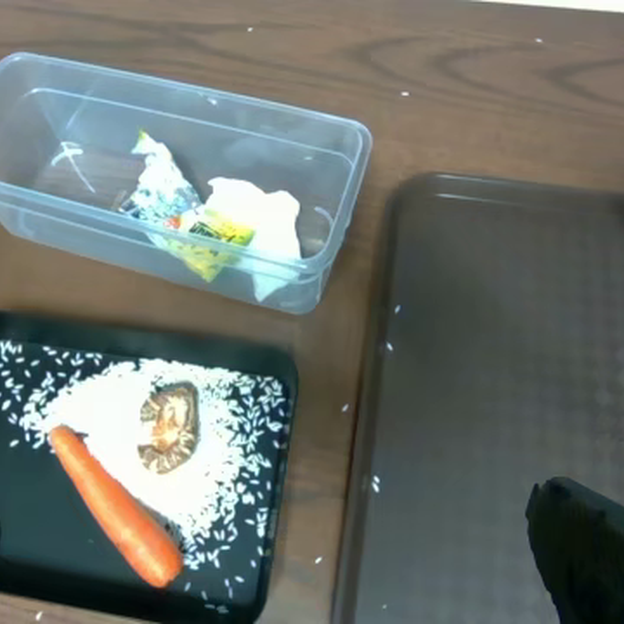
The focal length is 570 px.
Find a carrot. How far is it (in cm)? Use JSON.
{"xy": [139, 536], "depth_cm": 36.5}
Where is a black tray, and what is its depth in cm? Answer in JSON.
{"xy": [61, 565], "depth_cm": 38.3}
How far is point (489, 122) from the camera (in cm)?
52.8
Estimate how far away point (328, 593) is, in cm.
36.8
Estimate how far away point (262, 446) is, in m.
0.409
